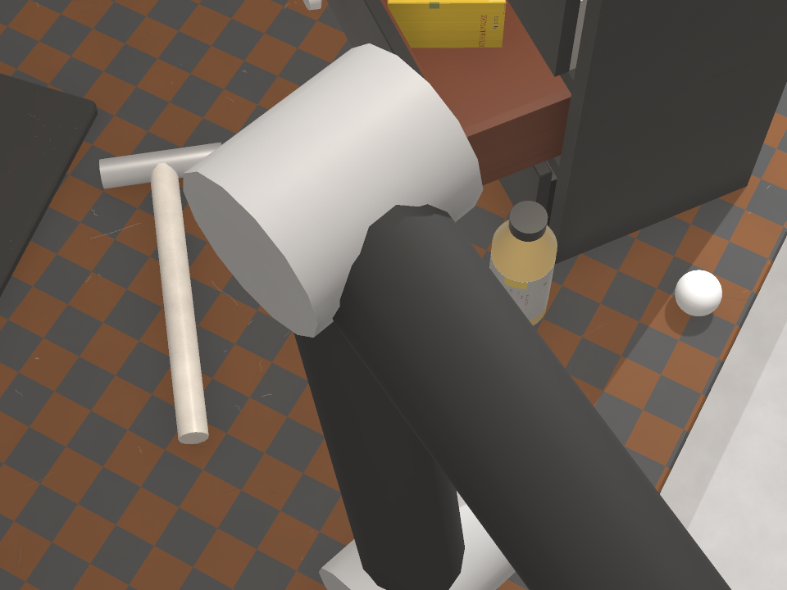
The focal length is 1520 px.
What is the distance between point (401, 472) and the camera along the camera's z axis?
88.2cm

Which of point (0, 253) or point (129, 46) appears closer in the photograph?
point (0, 253)

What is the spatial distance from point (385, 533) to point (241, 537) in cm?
30.2

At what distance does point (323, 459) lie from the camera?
1.255 metres

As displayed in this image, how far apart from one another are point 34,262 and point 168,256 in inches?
4.93

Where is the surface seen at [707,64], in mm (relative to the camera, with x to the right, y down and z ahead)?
(237, -175, 1150)

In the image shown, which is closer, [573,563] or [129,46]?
[573,563]

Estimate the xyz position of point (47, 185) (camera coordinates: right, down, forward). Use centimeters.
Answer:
(-31.1, -9.8, 136.6)

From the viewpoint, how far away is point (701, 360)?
129.5cm

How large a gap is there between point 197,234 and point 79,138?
14.9 cm

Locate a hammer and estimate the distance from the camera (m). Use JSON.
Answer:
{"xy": [172, 271], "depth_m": 1.309}

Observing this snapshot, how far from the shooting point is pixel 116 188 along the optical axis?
1378 millimetres

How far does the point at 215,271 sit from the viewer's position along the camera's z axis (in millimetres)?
1338

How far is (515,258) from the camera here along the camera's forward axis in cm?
121.2

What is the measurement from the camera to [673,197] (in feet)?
4.357

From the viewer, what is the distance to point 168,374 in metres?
1.292

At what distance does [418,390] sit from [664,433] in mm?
633

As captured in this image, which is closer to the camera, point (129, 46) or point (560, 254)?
point (560, 254)
